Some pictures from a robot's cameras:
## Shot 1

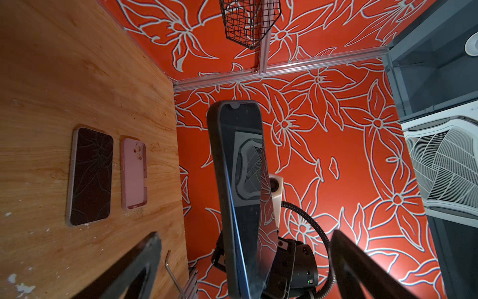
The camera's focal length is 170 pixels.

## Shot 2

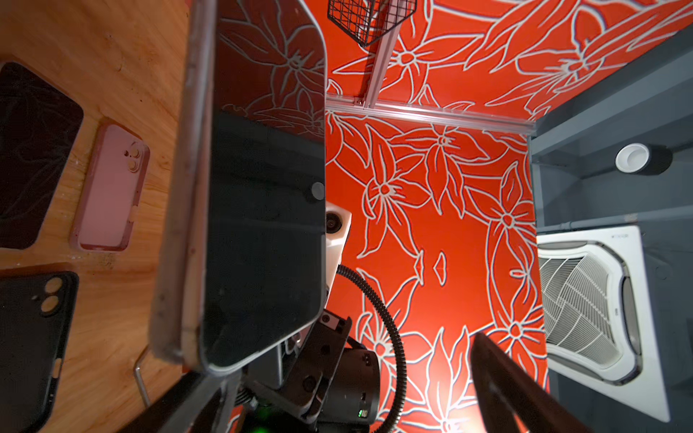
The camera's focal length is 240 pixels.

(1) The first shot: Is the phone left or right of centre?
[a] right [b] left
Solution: b
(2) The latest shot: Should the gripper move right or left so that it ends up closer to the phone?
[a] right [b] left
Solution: b
